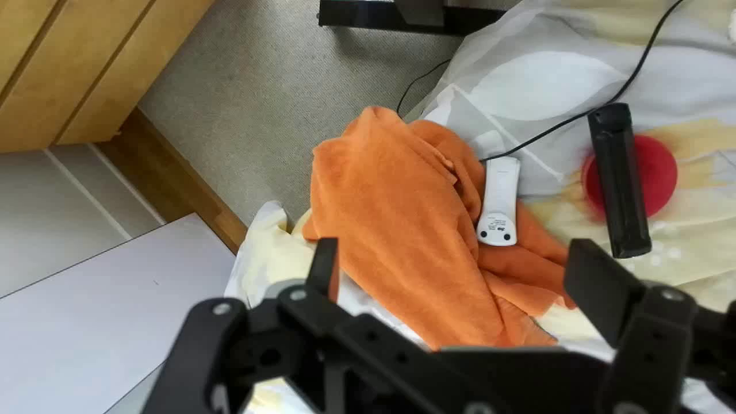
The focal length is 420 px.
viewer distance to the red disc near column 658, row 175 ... 56 cm.
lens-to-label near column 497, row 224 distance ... 62 cm.
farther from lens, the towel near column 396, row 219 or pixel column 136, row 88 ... Pixel column 136, row 88.
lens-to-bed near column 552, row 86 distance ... 59 cm.
